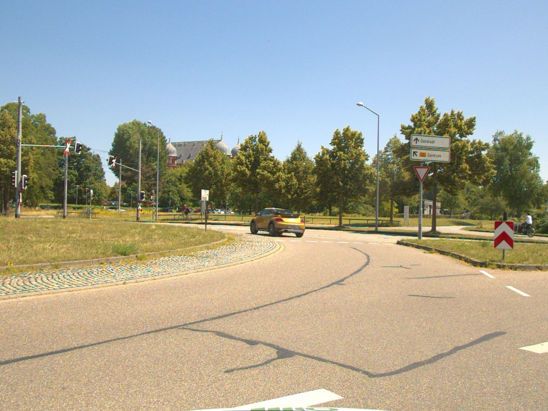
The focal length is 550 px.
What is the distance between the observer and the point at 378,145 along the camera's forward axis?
47.7m

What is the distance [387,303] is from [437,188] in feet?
119

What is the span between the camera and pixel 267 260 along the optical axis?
15.1 m

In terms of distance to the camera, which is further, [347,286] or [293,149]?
[293,149]

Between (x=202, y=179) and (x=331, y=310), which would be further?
(x=202, y=179)

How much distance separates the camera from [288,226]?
28051mm

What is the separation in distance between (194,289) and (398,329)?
3.85 m

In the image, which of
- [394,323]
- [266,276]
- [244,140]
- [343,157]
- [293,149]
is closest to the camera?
[394,323]

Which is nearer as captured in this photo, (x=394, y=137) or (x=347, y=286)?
(x=347, y=286)

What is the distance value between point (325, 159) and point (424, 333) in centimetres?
4302

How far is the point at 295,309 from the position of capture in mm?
8166

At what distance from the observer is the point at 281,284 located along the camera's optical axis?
414 inches

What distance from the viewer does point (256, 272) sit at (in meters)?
12.2

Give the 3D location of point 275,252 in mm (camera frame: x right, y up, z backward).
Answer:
(63, -1425, -17455)

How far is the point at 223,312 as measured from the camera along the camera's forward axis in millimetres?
7685

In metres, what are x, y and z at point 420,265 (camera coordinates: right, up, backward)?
(3.99, -1.56, -15.17)

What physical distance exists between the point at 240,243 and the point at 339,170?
105 feet

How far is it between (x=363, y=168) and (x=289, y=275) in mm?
38979

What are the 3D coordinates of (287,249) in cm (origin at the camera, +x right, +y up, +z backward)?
(47, -145, -1908)

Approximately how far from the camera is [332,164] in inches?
2001

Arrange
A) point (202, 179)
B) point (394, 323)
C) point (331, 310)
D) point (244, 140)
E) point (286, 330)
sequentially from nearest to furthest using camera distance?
1. point (286, 330)
2. point (394, 323)
3. point (331, 310)
4. point (244, 140)
5. point (202, 179)

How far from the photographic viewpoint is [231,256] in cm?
1501

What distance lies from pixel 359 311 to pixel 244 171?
4768cm
